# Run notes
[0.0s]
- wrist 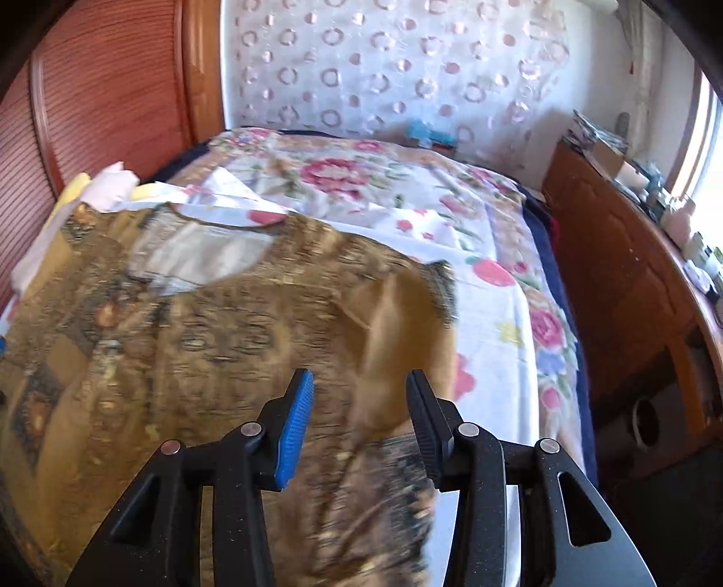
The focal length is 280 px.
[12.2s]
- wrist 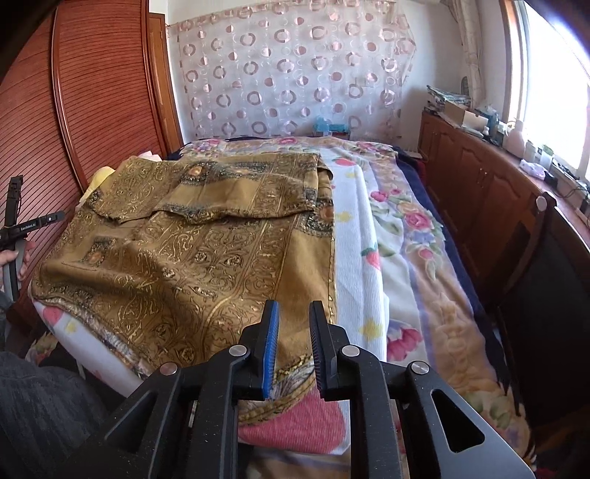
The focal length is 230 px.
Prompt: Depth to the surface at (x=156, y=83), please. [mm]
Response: That's 960 mm.

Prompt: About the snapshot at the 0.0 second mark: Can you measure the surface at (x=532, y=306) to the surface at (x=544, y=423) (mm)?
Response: Roughly 272 mm in a straight line.

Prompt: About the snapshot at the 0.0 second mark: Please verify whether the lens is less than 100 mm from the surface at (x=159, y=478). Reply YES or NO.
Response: YES

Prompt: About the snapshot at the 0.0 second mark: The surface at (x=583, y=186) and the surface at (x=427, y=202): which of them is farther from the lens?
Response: It's the surface at (x=583, y=186).

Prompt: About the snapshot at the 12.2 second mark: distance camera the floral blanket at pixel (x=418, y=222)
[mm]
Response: Maybe 704 mm.

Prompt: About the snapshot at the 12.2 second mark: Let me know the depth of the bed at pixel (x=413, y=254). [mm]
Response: I'd say 590 mm.

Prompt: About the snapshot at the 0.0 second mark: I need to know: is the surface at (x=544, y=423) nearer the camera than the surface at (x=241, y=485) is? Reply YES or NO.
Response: NO

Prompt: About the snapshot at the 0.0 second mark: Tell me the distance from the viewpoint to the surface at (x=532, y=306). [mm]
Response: I'd estimate 529 mm.

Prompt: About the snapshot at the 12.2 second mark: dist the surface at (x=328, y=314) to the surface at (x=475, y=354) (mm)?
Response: Close to 446 mm.

